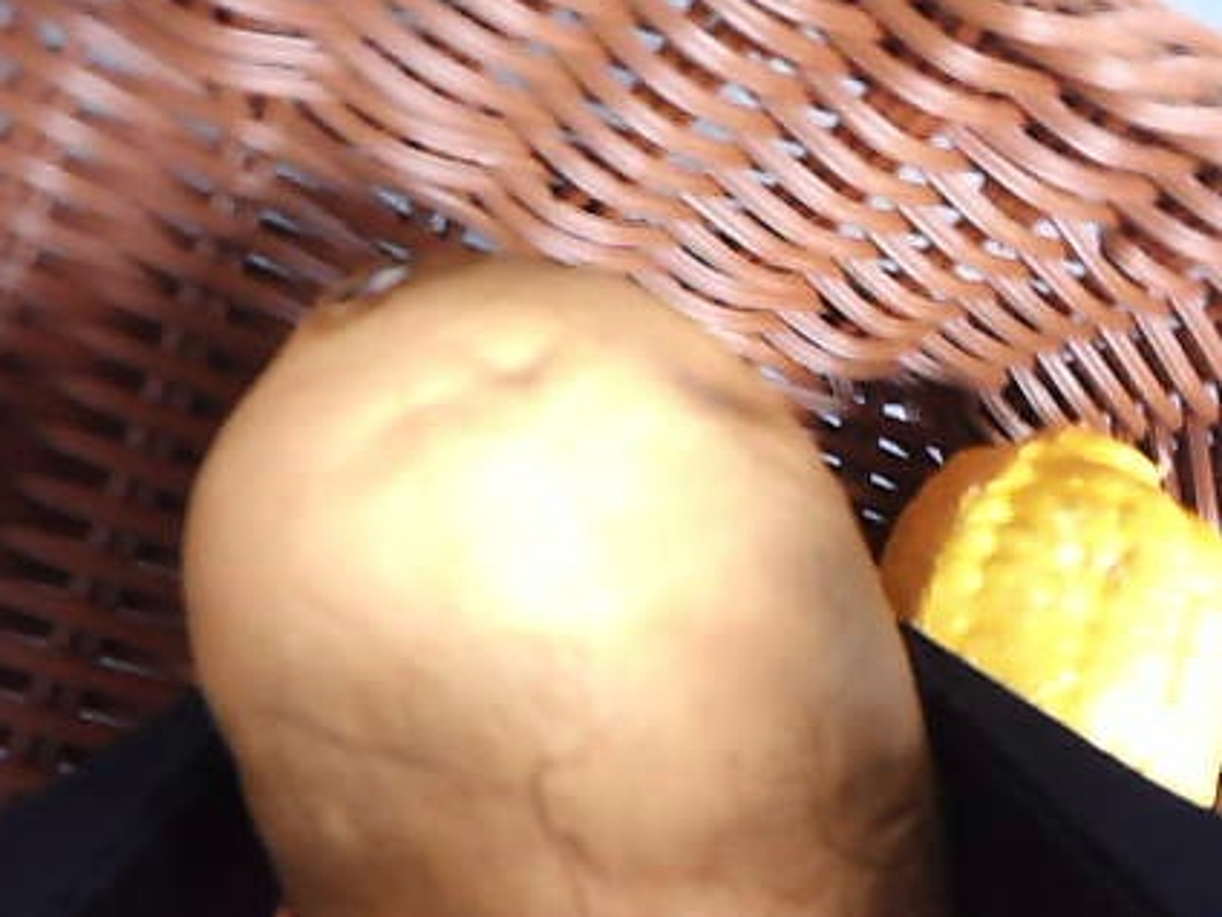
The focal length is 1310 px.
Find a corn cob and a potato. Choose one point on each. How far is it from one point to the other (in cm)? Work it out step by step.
Corn cob: pixel (1076, 604), depth ≈ 18.1 cm
Potato: pixel (551, 719), depth ≈ 8.9 cm
Difference across the image ≈ 6.9 cm
Depth difference = 18.1 − 8.9 = 9.2 cm
Straight-line distance = √(difference across the image² + depth difference²) = √(6.9² + 9.2²) = 11.5 cm
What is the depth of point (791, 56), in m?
0.189
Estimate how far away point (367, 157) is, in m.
0.186
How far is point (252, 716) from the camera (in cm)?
9.7
